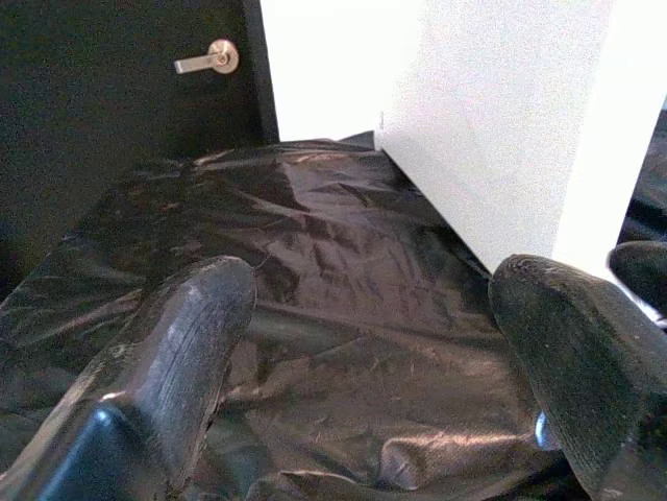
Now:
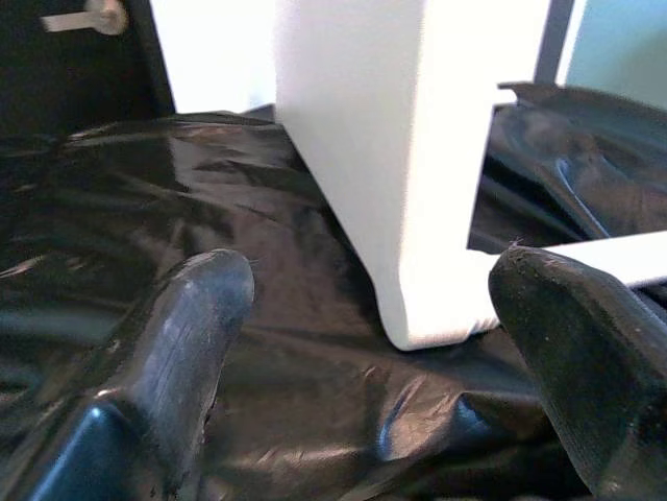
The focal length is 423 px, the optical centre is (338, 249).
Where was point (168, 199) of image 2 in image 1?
[293, 218]
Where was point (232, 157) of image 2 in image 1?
[342, 180]
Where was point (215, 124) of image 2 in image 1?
[320, 151]
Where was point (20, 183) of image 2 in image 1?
[168, 202]
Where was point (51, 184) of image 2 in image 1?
[193, 203]
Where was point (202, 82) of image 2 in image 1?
[301, 113]
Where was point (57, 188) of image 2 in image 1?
[199, 206]
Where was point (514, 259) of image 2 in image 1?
on the gripper
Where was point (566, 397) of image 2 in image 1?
on the gripper
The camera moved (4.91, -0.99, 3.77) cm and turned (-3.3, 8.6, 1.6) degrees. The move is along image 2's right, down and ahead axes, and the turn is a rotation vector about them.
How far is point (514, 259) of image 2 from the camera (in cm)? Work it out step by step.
In image 1: it moves with the camera, so can't triangulate
Estimated depth ≈ 9.5 cm
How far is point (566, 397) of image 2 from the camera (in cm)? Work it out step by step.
In image 1: it moves with the camera, so can't triangulate
Estimated depth ≈ 7.7 cm
